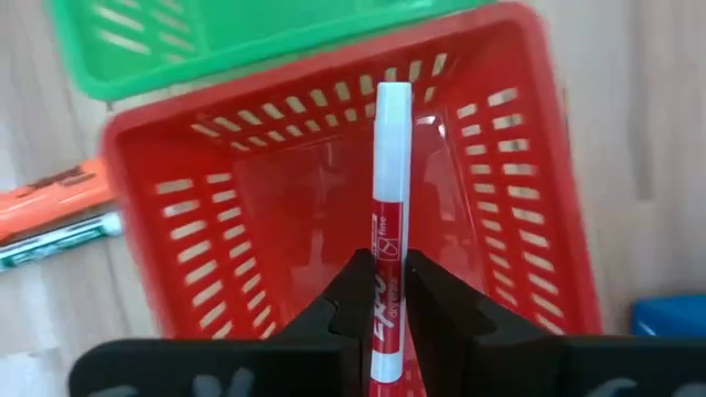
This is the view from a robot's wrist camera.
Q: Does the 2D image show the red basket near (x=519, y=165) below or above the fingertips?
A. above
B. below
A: A
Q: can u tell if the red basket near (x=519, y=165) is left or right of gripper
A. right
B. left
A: A
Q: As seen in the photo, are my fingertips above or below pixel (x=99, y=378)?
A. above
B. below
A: A
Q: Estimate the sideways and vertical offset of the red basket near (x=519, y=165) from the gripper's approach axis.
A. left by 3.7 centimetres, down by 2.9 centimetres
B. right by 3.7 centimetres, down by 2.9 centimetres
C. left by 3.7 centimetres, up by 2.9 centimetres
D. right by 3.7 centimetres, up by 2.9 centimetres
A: D
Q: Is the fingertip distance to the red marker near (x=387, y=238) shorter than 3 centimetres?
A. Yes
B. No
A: A
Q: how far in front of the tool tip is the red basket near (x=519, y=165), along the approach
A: 0.5 centimetres
